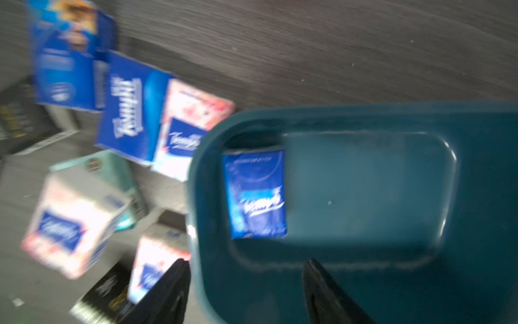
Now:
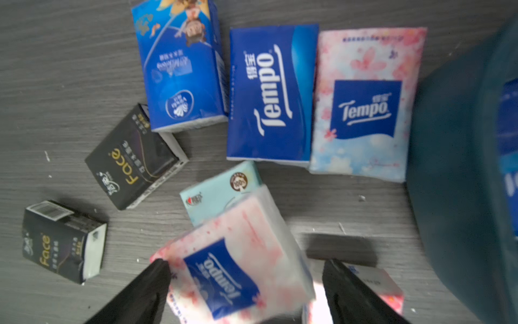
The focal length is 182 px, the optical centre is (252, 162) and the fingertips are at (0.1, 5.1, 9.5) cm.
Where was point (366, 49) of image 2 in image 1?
[192, 103]
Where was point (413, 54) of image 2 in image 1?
[218, 117]
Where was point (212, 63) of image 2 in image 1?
[89, 70]
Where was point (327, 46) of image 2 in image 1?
[171, 91]
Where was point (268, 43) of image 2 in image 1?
[132, 74]
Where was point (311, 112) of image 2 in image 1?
[157, 131]
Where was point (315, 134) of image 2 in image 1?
[157, 146]
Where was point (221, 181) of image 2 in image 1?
[82, 161]
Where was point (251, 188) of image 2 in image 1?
[101, 171]
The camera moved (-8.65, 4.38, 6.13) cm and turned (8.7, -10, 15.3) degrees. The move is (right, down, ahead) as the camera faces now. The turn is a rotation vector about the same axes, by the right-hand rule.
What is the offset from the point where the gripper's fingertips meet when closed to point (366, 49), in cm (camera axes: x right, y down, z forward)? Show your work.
Match in image 1: (192, 103)
Lens distortion: small
Corrected for the turn = (192, 103) rotated by (-8.7, 10, -15.3) degrees = (218, 146)
Shift in x = 218 - 366 = -148 px
Pixels from centre = 218 - 252 = -34 px
Depth = (focal length * move right - pixels from centre * move ahead) / shift = (182 * (-8.65) - (-34) * 6.13) / (-148) = (-1574.3 - (-208.42)) / (-148) = -1365.88 / (-148) = 9.2 cm
Right of the camera ≈ 5.8 cm
Down from the camera ≈ -5.4 cm
Offset = (right, down, depth) - fingertips = (5.8, -5.4, 9.2) - (0.1, 5.1, 9.5) = (5.7, -10.5, -0.3) cm
Is that point where the fingertips would close? no
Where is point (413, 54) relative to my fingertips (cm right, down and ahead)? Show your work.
Match in image 1: (218, 117)
Lens distortion: small
Corrected for the turn = (218, 117) rotated by (-8.7, 10, -15.3) degrees = (244, 152)
Shift in x = 244 - 413 = -169 px
Pixels from centre = 244 - 252 = -8 px
Depth = (focal length * move right - pixels from centre * move ahead) / shift = (182 * (-8.65) - (-8) * 6.13) / (-169) = (-1574.3 - (-49.04)) / (-169) = -1525.26 / (-169) = 9.0 cm
Right of the camera ≈ 8.0 cm
Down from the camera ≈ -5.0 cm
Offset = (right, down, depth) - fingertips = (8.0, -5.0, 9.0) - (0.1, 5.1, 9.5) = (7.9, -10.1, -0.5) cm
Is that point where the fingertips would close? no
